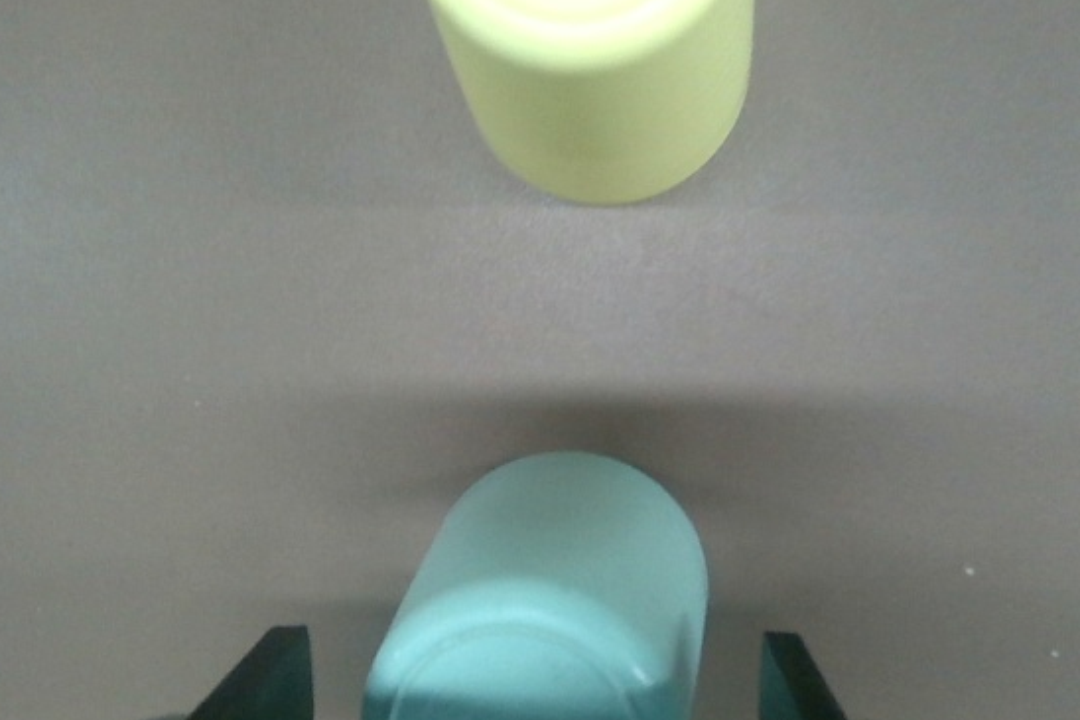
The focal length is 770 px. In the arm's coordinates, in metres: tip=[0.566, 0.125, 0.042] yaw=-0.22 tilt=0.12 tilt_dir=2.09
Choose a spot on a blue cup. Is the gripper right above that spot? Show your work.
Blue cup: at (531, 685)
Going straight down, the gripper lands at: (544, 651)
Offset right in the picture: about 0.004 m
Offset up in the picture: about 0.010 m, after correcting for the viewing angle (in raw pixels, the point is below the landing spot)
Picture right, in the arm's axes = (cos(yaw), sin(yaw)) = (cos(-0.22), sin(-0.22)) = (0.976, -0.218)
Picture up, in the arm's axes = (-sin(yaw), cos(yaw)) = (0.218, 0.976)
Move = offset right * picture right + offset up * picture up = 0.004 * (0.976, -0.218) + 0.010 * (0.218, 0.976) = (0.006, 0.009) m
New position = tip + move = (0.566, 0.125) + (0.006, 0.009) = (0.572, 0.134) m
Length of the move = sqrt(0.006^2 + 0.009^2) = 0.011 m
Lined up (within 0.02 m)? 0.011 < 0.02, so yes
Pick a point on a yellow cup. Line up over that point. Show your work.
Yellow cup: at (592, 14)
Going straight down, the gripper lands at: (544, 651)
Offset right in the picture: about 0.015 m
Offset up in the picture: about 0.117 m
Picture right, in the arm's axes = (cos(yaw), sin(yaw)) = (cos(-0.22), sin(-0.22)) = (0.976, -0.218)
Picture up, in the arm's axes = (-sin(yaw), cos(yaw)) = (0.218, 0.976)
Move = offset right * picture right + offset up * picture up = 0.015 * (0.976, -0.218) + 0.117 * (0.218, 0.976) = (0.040, 0.111) m
New position = tip + move = (0.566, 0.125) + (0.040, 0.111) = (0.606, 0.236) m
Length of the move = sqrt(0.040^2 + 0.111^2) = 0.118 m
Lined up before moving (within 0.02 m)? 0.118 >= 0.02, so no
